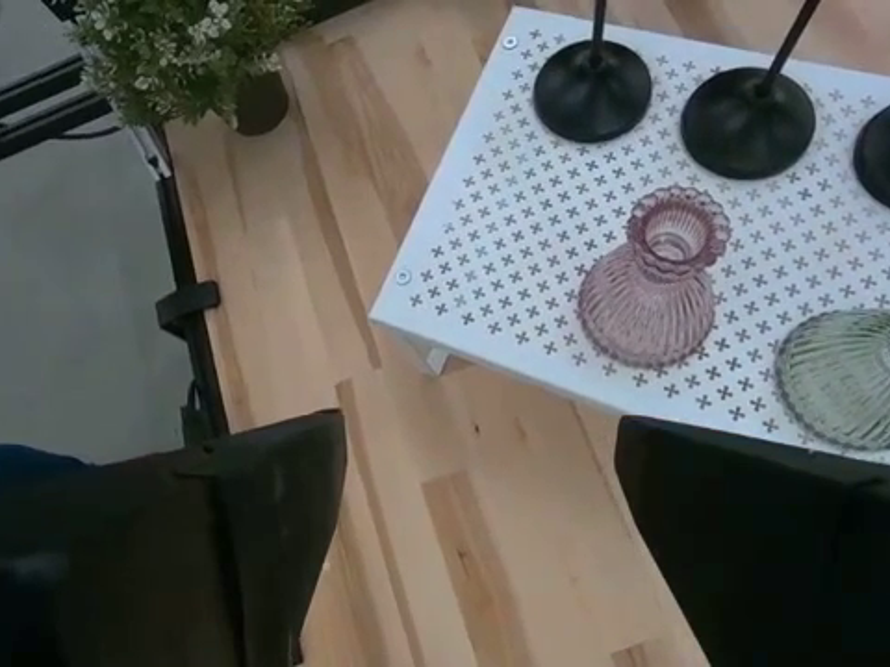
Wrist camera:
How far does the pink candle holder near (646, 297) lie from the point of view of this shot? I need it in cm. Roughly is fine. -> 28 cm
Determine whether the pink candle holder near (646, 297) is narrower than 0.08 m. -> yes
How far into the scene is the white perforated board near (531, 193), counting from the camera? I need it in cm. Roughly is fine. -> 35 cm
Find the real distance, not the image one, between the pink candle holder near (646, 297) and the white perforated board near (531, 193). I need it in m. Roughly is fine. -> 0.11 m
